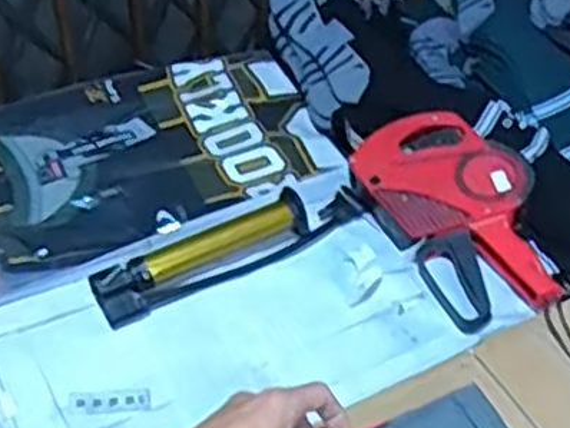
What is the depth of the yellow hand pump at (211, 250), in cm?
80.3
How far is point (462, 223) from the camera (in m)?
0.80
